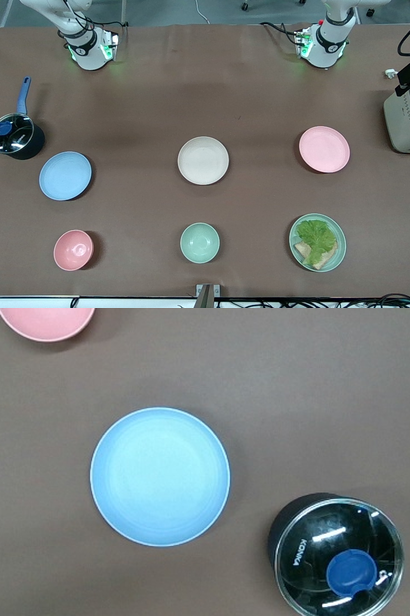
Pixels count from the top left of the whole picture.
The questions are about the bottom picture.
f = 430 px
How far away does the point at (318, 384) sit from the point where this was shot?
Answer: 63.2 centimeters
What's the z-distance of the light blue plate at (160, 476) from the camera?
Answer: 63.1 centimeters
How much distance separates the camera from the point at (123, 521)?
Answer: 62.4 centimeters
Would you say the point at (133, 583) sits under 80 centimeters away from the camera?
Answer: Yes
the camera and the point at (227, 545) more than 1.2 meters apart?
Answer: No
